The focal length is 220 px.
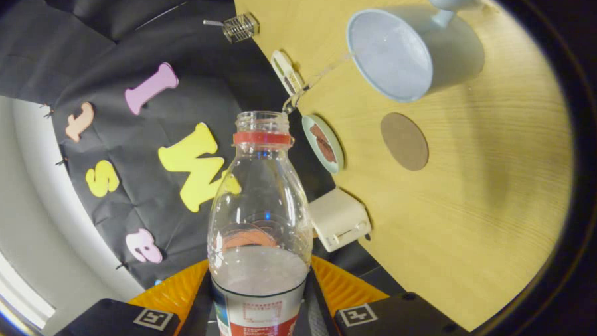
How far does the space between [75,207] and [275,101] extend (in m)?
1.484

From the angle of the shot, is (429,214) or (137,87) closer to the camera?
(429,214)

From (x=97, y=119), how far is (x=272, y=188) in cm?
120.9

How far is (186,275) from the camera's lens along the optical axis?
0.327 ft

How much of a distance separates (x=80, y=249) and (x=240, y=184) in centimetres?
190.9

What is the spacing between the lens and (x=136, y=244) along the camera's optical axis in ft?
2.835

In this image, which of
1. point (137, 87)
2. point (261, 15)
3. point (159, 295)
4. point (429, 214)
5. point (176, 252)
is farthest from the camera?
point (176, 252)

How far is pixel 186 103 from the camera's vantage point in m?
0.757

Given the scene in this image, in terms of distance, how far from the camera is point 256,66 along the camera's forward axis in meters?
0.747

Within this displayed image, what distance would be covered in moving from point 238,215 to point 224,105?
777 millimetres

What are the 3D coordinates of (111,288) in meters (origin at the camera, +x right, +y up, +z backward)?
(-1.439, -1.147, -0.986)

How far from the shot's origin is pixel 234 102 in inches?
30.22

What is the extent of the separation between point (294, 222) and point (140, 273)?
4.569 ft

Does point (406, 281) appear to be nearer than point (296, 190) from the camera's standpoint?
No

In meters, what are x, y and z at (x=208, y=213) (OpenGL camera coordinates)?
(-0.382, -0.226, -0.856)

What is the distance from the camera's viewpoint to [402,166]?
1.129 feet

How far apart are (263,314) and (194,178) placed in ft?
2.748

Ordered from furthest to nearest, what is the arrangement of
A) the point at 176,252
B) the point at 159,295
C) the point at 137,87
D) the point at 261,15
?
the point at 176,252, the point at 137,87, the point at 261,15, the point at 159,295

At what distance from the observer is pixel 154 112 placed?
0.756m

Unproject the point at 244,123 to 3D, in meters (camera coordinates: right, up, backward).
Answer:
(-0.027, 0.026, -0.105)

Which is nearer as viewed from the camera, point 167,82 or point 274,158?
point 274,158

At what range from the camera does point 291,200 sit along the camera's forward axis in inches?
4.15

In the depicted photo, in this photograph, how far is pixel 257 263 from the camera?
0.094 metres
